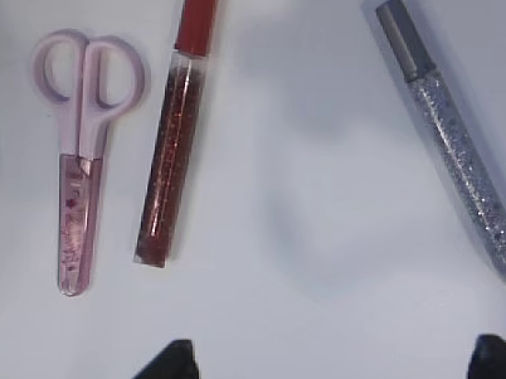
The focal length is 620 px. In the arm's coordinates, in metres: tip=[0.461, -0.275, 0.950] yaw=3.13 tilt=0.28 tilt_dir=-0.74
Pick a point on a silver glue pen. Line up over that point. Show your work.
Silver glue pen: at (478, 195)
Where the gripper would land: (396, 199)
Offset right in the picture ≈ 0.035 m
Offset up in the picture ≈ 0.004 m
Picture right, in the arm's axes = (cos(yaw), sin(yaw)) = (cos(3.13), sin(3.13)) = (-1.000, 0.012)
Picture up, in the arm's axes = (-sin(yaw), cos(yaw)) = (-0.012, -1.000)
Move = offset right · picture right + offset up · picture up = 0.035 · (-1.000, 0.012) + 0.004 · (-0.012, -1.000) = (-0.035, -0.004) m
Goal = tip + move = (0.461, -0.275) + (-0.035, -0.004) = (0.426, -0.279) m
Distance to move = √((-0.035)² + (-0.004)²) = 0.035 m
Lined up before the move (within 0.02 m)? 0.035 ≥ 0.02, so no
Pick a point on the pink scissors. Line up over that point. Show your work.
Pink scissors: at (84, 117)
Where the gripper would land: (396, 199)
Offset right in the picture ≈ -0.142 m
Offset up in the picture ≈ 0.032 m
Picture right, in the arm's axes = (cos(yaw), sin(yaw)) = (cos(3.13), sin(3.13)) = (-1.000, 0.012)
Picture up, in the arm's axes = (-sin(yaw), cos(yaw)) = (-0.012, -1.000)
Move = offset right · picture right + offset up · picture up = -0.142 · (-1.000, 0.012) + 0.032 · (-0.012, -1.000) = (0.142, -0.034) m
Goal = tip + move = (0.461, -0.275) + (0.142, -0.034) = (0.603, -0.309) m
Distance to move = √(0.142² + (-0.034)²) = 0.146 m
Lined up before the move (within 0.02 m)? 0.146 ≥ 0.02, so no
